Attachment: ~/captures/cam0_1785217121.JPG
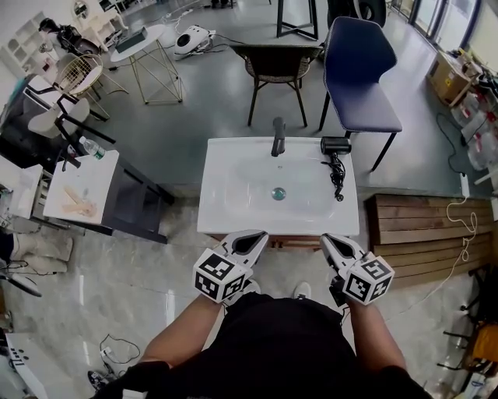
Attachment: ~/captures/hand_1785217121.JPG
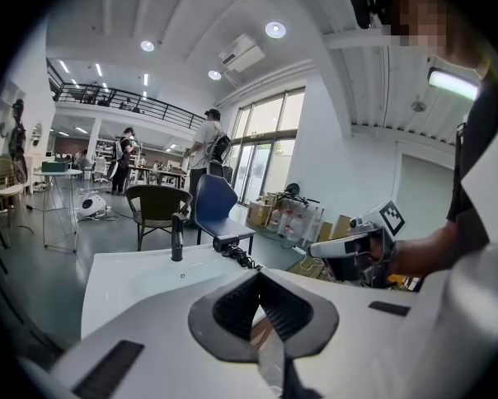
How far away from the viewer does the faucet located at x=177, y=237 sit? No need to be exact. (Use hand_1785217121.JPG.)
1 ft
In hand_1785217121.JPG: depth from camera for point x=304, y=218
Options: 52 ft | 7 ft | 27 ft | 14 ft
7 ft
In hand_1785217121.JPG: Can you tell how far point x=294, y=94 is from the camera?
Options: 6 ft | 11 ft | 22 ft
11 ft
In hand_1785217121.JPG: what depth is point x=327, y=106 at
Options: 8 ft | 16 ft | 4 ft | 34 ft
8 ft
